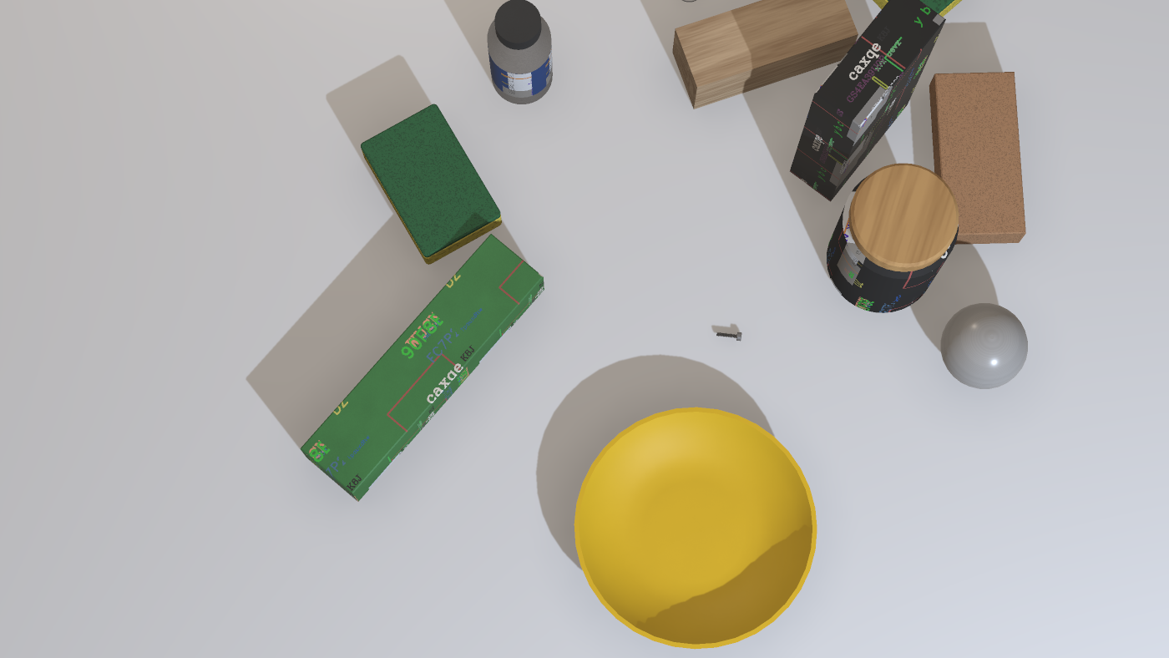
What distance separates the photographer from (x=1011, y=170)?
148.3cm

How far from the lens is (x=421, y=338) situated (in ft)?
4.743

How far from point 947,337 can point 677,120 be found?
0.240 meters

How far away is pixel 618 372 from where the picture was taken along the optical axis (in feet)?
4.854

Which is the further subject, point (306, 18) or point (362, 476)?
point (306, 18)

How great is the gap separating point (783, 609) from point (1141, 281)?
0.335 meters

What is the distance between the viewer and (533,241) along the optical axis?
149.9 cm

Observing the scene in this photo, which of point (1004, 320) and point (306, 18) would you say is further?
point (306, 18)

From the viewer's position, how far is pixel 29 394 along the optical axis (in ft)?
4.840

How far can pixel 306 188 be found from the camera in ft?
4.945

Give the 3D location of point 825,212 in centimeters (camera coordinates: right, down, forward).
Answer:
(16.4, -7.9, 150.4)

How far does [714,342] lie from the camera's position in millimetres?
1484

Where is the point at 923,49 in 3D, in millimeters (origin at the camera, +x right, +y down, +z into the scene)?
(208, -172, 1360)

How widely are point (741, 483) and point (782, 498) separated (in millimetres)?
30

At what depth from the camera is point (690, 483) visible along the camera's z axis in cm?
145.9

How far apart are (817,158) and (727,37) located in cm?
10.7
